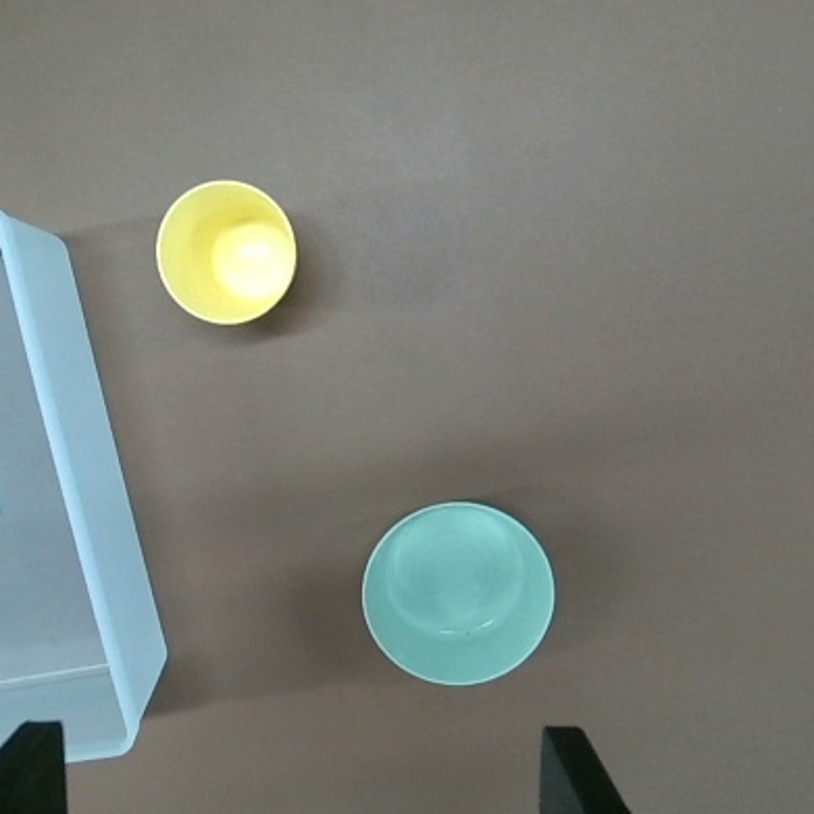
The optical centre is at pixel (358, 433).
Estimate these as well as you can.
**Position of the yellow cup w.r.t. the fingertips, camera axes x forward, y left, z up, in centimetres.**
(34.8, 7.5, 18.8)

